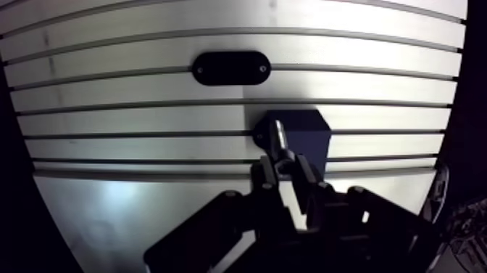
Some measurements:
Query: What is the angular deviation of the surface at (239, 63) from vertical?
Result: 87°
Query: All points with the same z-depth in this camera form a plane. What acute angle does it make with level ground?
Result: 26°
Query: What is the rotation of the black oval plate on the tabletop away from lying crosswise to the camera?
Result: 0°
